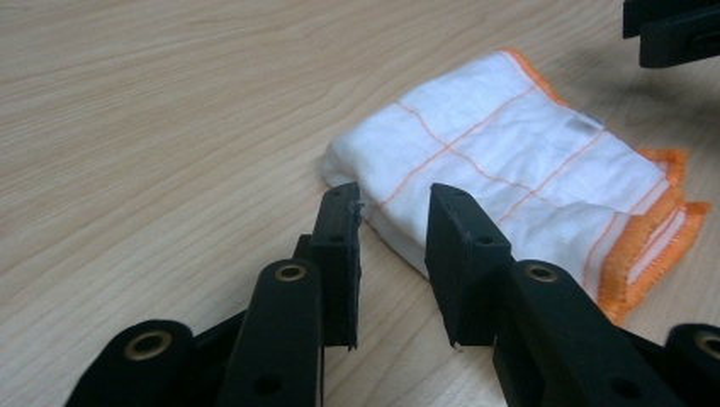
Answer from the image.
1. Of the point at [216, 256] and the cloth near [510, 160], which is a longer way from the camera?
The cloth near [510, 160].
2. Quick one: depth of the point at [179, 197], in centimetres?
About 15.6 centimetres.
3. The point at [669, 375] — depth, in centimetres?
About 5.8 centimetres.
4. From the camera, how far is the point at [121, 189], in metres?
About 0.155 metres.
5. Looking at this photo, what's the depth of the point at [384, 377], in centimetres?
About 12.6 centimetres.
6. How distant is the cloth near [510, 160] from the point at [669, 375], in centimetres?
About 12.7 centimetres.
